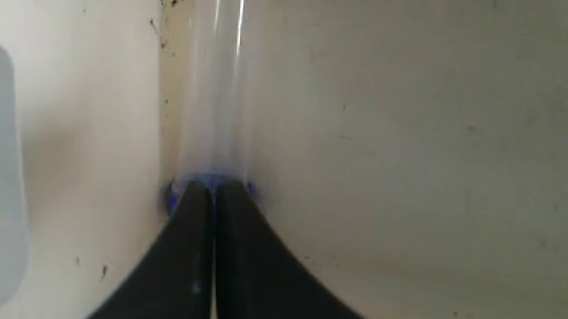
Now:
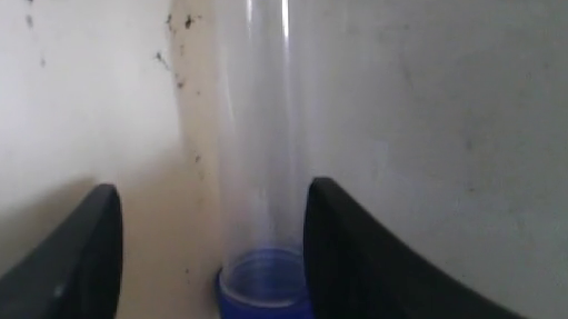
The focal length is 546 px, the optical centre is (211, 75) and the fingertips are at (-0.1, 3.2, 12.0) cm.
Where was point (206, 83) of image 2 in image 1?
[179, 48]
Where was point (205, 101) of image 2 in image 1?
[177, 61]
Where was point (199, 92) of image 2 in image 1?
[174, 54]
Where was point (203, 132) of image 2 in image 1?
[173, 83]
